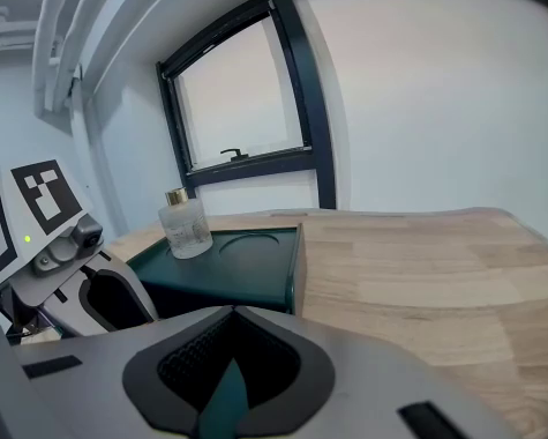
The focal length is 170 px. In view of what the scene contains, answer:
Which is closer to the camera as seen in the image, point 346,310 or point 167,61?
point 346,310

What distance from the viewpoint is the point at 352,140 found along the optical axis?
683 millimetres

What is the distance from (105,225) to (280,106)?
55.70 inches

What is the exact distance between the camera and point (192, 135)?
928mm

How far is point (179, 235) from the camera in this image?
0.663ft

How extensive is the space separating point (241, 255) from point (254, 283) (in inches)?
2.30

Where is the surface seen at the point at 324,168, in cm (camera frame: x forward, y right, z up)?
(69.2, 20.8, 20.5)

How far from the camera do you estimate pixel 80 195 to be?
9.5 centimetres

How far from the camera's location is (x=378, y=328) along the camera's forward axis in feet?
0.52

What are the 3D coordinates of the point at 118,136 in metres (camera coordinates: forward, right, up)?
(0.772, -0.968, 0.539)

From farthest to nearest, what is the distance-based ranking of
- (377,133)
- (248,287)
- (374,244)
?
(377,133) > (374,244) > (248,287)

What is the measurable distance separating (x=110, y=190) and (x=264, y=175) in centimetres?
127.9

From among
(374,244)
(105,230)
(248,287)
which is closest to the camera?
(248,287)

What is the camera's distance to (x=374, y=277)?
23.0 centimetres

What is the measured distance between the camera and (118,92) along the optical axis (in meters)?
0.64

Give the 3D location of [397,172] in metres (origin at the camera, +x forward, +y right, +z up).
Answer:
(0.662, 0.519, 0.188)

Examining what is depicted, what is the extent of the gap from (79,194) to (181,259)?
5.96 inches

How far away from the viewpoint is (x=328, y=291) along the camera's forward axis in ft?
0.73

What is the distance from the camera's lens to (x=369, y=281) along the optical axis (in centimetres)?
22.5

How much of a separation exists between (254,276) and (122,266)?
5.57 inches

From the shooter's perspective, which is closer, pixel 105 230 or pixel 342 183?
pixel 342 183

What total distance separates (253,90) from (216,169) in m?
0.46

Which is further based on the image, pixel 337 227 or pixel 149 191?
pixel 149 191
